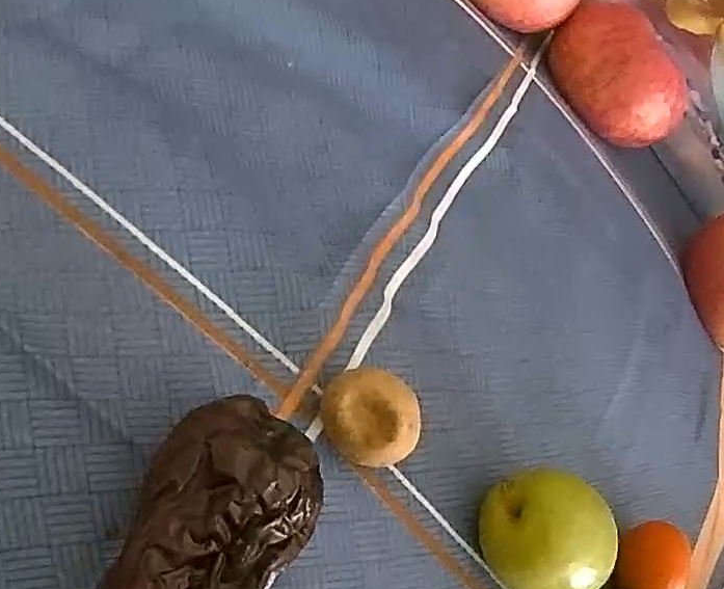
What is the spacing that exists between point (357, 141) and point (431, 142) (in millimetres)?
35

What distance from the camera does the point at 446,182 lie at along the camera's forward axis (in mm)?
225

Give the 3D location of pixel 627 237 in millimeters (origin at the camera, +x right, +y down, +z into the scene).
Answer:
(130, -35, 296)

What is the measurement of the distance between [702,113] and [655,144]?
0.04 metres

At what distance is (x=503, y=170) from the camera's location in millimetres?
248

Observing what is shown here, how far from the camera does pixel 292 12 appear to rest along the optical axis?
8.53 inches

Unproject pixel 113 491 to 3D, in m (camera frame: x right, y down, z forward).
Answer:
(-0.053, 0.041, 0.124)

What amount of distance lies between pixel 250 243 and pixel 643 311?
0.638ft

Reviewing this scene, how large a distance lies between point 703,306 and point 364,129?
22.3 centimetres

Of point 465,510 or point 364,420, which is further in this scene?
point 465,510

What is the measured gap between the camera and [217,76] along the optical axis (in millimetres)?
185

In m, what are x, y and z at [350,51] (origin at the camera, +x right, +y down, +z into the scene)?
(0.000, -0.090, 0.225)

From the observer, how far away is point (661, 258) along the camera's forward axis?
0.32 meters

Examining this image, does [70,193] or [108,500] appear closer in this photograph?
[108,500]

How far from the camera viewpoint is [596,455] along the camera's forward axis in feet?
0.74

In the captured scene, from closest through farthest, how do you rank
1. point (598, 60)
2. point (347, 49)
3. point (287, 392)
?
point (287, 392), point (347, 49), point (598, 60)

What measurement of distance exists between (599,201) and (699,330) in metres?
0.10

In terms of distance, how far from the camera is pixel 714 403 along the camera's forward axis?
0.992 ft

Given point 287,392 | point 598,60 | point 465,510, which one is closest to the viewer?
point 287,392

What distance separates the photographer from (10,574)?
0.10m

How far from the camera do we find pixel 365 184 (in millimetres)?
201

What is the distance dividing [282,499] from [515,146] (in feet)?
0.64

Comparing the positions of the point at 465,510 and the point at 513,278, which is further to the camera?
the point at 513,278
